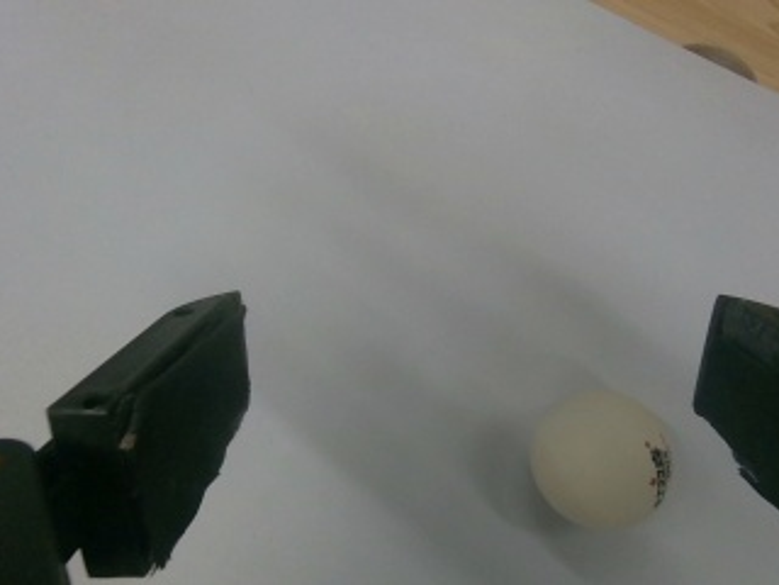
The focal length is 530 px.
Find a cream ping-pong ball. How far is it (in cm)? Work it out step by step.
Position in the image: (600, 457)
Endpoints: (531, 460), (668, 460)
Apparent size = 668 - 531 = 137 px
Actual size ≈ 3.7 cm
Depth = focal length · actual size / apparent size = 530 · 3.7 / 137 = 14.3 cm
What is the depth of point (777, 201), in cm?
21.9
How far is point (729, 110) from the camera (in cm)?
23.9
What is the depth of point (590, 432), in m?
0.14
